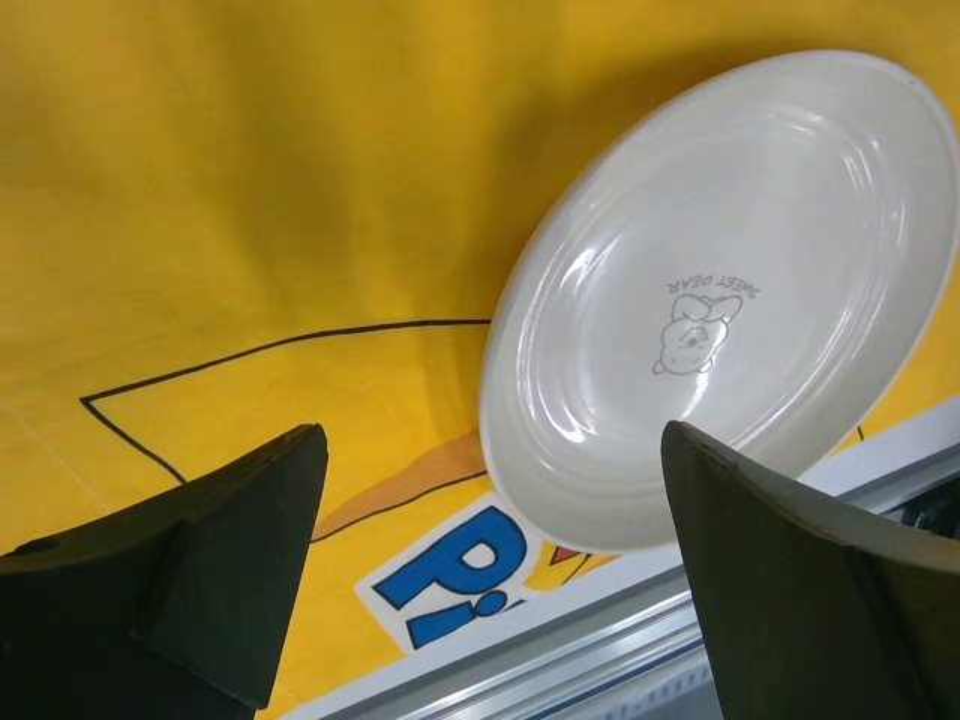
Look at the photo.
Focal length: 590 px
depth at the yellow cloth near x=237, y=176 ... 14.8 cm
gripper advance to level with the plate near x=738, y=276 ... 8.6 cm
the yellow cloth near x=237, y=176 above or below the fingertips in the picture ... above
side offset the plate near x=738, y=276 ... 9.3 cm to the right
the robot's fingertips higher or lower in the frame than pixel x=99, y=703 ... higher
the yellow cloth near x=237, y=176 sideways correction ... 6.5 cm to the left
